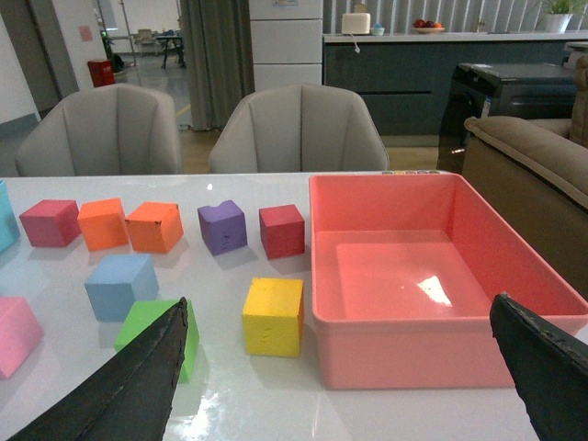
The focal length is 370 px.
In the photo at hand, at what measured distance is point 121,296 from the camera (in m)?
0.436

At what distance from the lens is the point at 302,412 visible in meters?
0.352

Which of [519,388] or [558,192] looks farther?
[558,192]

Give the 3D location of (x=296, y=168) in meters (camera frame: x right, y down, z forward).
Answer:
(0.005, -0.170, 1.103)

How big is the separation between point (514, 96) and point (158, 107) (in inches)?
63.08

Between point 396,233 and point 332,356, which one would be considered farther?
point 396,233

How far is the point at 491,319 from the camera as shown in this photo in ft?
0.331

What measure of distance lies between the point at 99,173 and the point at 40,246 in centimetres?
56.7

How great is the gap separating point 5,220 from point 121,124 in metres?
0.563

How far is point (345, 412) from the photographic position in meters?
0.351

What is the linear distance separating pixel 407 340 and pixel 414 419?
3.36 inches

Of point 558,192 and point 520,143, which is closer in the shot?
point 558,192

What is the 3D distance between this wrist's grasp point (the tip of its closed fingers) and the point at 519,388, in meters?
0.052

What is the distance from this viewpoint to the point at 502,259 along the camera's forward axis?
1.486 ft

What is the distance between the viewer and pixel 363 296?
0.492 metres

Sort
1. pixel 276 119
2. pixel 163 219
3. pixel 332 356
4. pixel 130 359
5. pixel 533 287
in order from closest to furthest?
1. pixel 130 359
2. pixel 332 356
3. pixel 533 287
4. pixel 163 219
5. pixel 276 119

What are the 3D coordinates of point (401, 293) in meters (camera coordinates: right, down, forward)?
(0.145, 0.093, 0.495)

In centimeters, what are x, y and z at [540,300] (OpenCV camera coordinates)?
(25.7, 7.9, 37.9)

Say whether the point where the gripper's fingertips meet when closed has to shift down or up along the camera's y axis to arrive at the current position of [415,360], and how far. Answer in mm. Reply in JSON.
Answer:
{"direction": "down", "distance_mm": 104}

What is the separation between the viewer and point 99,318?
0.456 meters

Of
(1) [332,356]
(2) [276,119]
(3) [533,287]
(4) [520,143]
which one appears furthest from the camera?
(4) [520,143]

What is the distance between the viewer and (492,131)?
1532mm

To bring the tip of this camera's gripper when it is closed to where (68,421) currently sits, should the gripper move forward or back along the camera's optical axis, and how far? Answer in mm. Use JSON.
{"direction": "back", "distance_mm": 39}

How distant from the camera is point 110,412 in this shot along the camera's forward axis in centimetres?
6.6

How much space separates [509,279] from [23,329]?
564 millimetres

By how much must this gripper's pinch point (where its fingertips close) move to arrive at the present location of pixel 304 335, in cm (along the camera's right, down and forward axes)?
(0.4, 10.9, 33.3)

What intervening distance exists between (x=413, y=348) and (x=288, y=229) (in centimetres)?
27.3
